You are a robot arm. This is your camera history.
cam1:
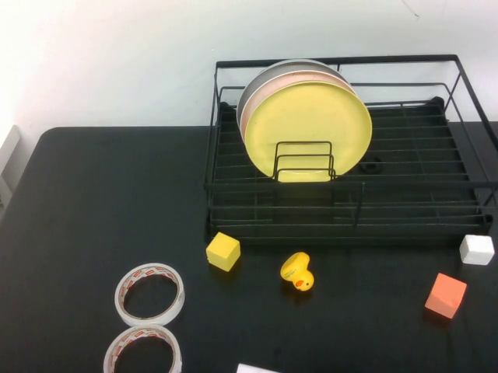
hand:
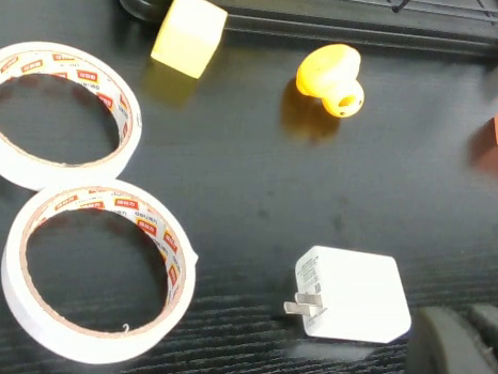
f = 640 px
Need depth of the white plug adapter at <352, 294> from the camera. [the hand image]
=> It's roughly 366 millimetres from the lens.
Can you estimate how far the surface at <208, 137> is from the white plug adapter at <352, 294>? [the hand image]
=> roughly 142 millimetres
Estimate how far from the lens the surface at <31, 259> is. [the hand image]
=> The camera is 327 millimetres from the surface at <31, 259>.
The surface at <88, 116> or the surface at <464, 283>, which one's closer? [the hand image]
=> Pretty sure it's the surface at <88, 116>.
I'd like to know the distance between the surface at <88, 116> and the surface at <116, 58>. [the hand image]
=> 61 millimetres
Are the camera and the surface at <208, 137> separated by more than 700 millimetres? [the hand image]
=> no
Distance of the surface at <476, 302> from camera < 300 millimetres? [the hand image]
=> no
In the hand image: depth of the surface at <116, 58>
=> Depth: 435 millimetres.
